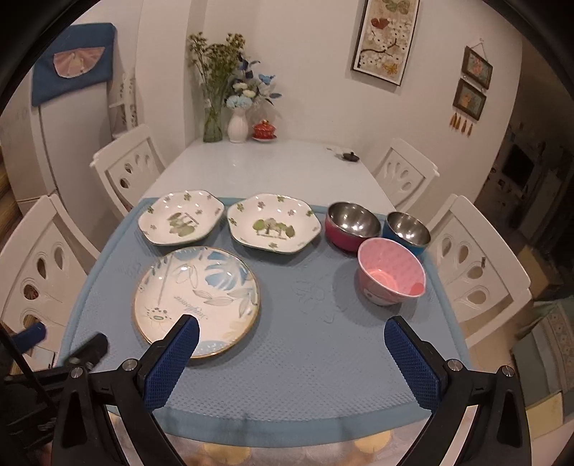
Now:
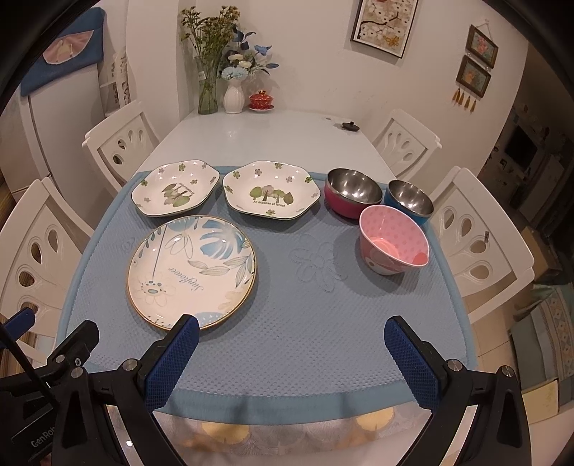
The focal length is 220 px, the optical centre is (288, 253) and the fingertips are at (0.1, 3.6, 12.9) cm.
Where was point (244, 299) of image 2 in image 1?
[247, 329]
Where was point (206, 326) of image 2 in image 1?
[210, 354]
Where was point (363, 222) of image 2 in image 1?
[361, 255]
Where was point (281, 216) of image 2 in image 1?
[282, 250]
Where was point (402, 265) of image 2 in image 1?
[399, 296]
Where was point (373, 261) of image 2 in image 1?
[371, 293]
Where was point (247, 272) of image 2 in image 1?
[250, 303]
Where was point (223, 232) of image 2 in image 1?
[227, 264]
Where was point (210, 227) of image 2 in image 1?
[215, 258]
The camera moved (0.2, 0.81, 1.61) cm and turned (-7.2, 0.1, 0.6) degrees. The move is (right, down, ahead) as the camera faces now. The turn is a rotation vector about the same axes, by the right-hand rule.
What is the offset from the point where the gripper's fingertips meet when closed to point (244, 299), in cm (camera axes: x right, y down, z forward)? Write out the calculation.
Match in image 1: (247, 329)
Lens distortion: small
Corrected for the turn = (247, 329) rotated by (7.2, -0.1, -0.6) degrees = (249, 300)
Disparity in x = 249 − 244 = 5 px, too small to triangulate
Depth by eye ≈ 27.2 cm
Right of the camera ≈ -5.7 cm
Down from the camera ≈ 5.8 cm
Offset = (right, down, depth) − fingertips = (-5.7, 5.8, 27.2) − (0.1, 3.6, 12.9) = (-5.8, 2.2, 14.3) cm
Is that point where the fingertips would close? no
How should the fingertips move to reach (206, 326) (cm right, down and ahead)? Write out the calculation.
Match in image 1: (210, 354)
Lens distortion: too large to triangulate
Depth by eye ≈ 24.2 cm
Right of the camera ≈ -10.0 cm
Down from the camera ≈ 8.8 cm
Offset = (right, down, depth) − fingertips = (-10.0, 8.8, 24.2) − (0.1, 3.6, 12.9) = (-10.1, 5.2, 11.3) cm
Is that point where the fingertips would close? no
